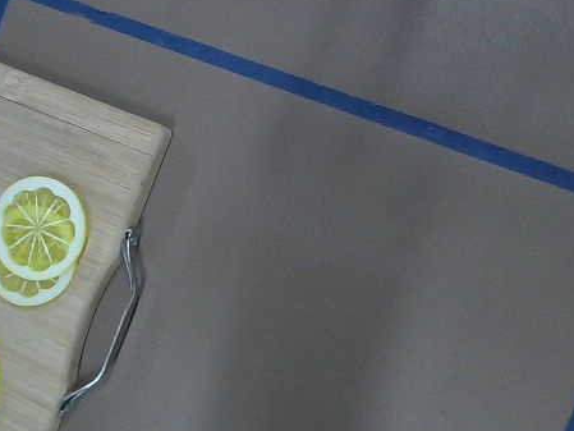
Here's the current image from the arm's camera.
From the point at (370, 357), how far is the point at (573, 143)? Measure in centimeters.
15.6 centimeters.
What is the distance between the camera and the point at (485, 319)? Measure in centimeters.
32.2 centimeters.
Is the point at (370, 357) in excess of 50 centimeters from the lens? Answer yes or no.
No.
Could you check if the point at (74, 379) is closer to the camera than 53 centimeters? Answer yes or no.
Yes.
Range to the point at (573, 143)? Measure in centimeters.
31.7 centimeters.
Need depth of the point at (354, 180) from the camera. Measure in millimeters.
332 millimeters.
